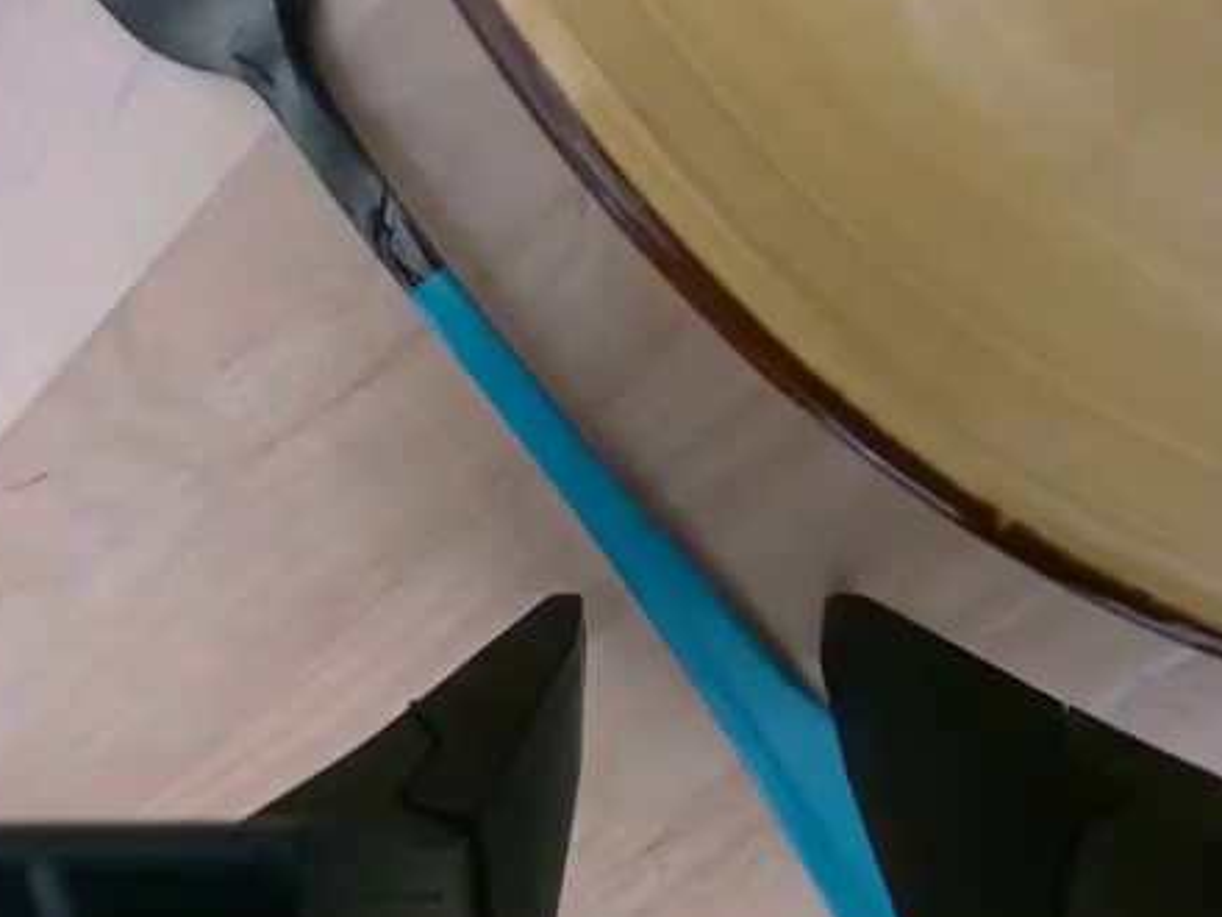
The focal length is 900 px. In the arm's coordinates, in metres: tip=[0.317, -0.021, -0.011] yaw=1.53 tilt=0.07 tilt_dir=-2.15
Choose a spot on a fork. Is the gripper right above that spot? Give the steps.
Fork: pixel (567, 476)
Spot straight below the gripper: (714, 640)
Offset right in the picture ≈ -0.017 m
Offset up in the picture ≈ 0.022 m
Picture right, in the arm's axes = (cos(yaw), sin(yaw)) = (cos(1.53), sin(1.53)) = (0.041, 0.999)
Picture up, in the arm's axes = (-sin(yaw), cos(yaw)) = (-0.999, 0.041)
Move = offset right × picture right + offset up × picture up = -0.017 × (0.041, 0.999) + 0.022 × (-0.999, 0.041) = (-0.023, -0.016) m
New position = tip + move = (0.317, -0.021) + (-0.023, -0.016) = (0.294, -0.037) m
Length of the move = √((-0.023)² + (-0.016)²) = 0.028 m
Lined up (within 0.02 m)? 0.028 ≥ 0.02, so no
